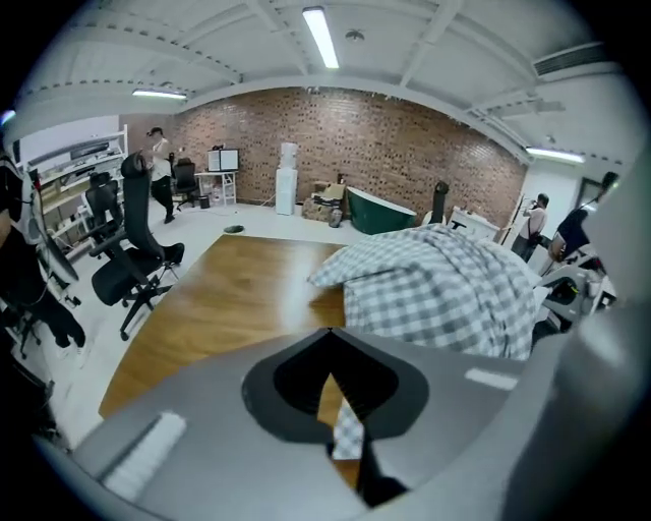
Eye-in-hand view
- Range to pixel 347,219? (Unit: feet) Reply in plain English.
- The z-distance from the camera to pixel 347,219 is 10.4 feet.
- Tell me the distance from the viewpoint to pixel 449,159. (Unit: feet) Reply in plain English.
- From where the picture was taken, pixel 449,159 is about 7.6 feet away.
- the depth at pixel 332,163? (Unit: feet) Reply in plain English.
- The range from the camera to pixel 332,163 is 8.9 feet.
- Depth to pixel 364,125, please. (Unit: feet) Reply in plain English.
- Pixel 364,125 is at a depth of 7.5 feet.
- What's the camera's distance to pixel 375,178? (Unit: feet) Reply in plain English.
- Relative to the camera, pixel 375,178 sits at a depth of 9.0 feet.
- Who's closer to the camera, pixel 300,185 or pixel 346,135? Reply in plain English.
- When pixel 300,185 and pixel 346,135 are compared by distance to the camera, the closer is pixel 346,135.
